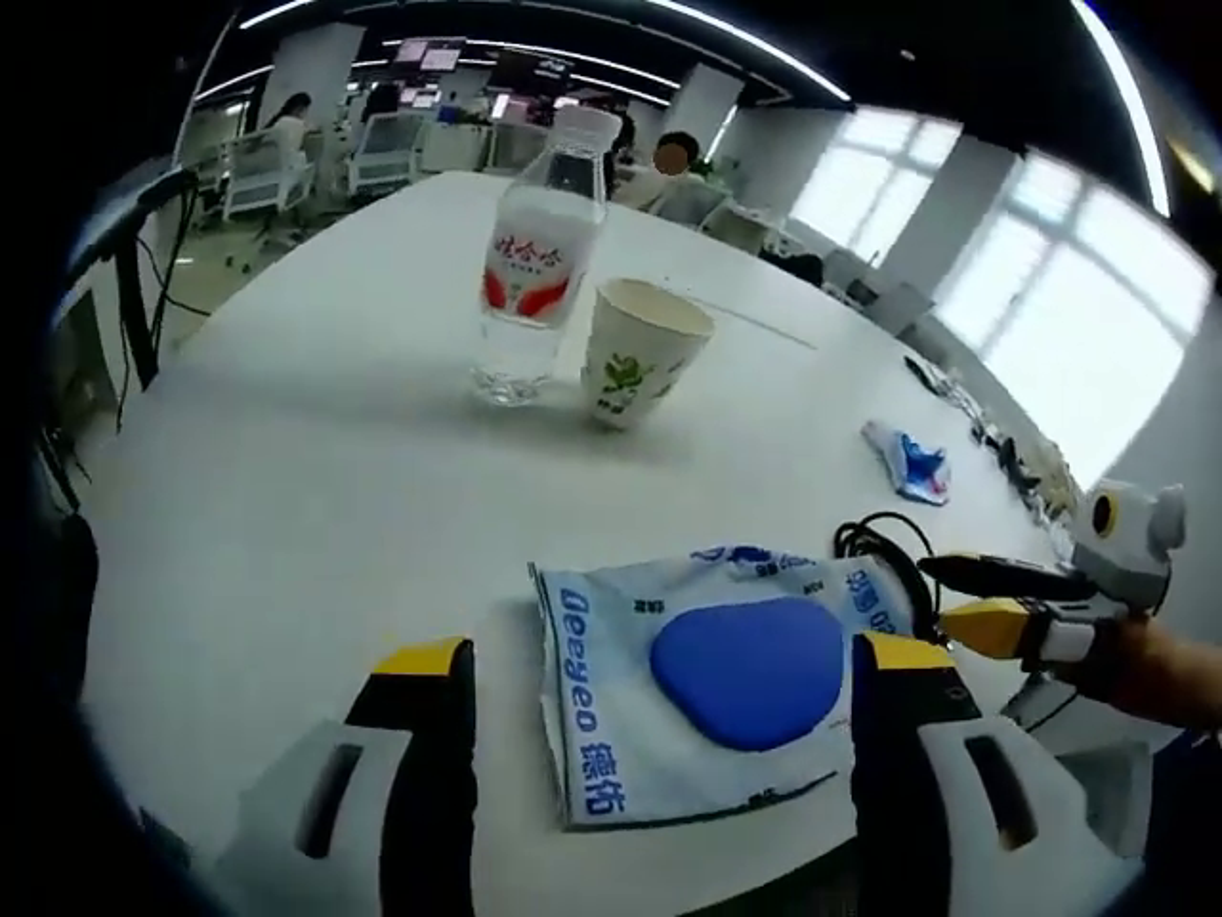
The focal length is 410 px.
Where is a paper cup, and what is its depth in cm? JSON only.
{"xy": [646, 335], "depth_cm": 20.7}
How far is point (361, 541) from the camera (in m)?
0.143
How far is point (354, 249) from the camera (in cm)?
30.6
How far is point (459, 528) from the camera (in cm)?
17.1
